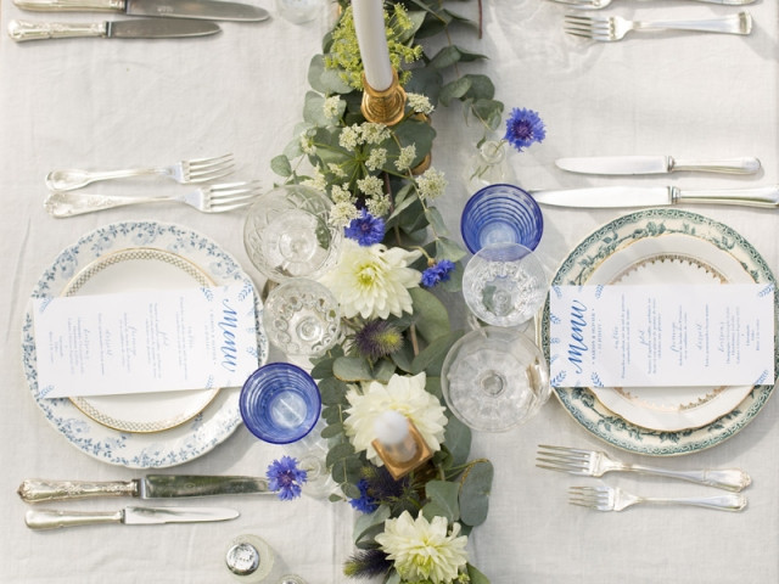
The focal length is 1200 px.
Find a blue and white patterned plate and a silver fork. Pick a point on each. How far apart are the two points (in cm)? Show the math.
Blue and white patterned plate: pixel (107, 436), depth ~ 115.9 cm
Silver fork: pixel (190, 197), depth ~ 117.9 cm
Difference in the image plane ~ 24.4 cm
Depth difference = 117.9 - 115.9 = 2.0 cm
Distance = sqrt(difference in the image plane**2 + depth difference**2) = sqrt(24.4**2 + 2.0**2) = 24.5 cm
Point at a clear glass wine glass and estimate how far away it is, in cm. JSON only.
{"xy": [494, 378], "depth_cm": 110.5}
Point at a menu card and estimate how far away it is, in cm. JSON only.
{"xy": [145, 341], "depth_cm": 117.0}
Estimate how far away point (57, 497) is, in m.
1.156
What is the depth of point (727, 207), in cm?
116.0
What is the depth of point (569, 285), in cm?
114.7
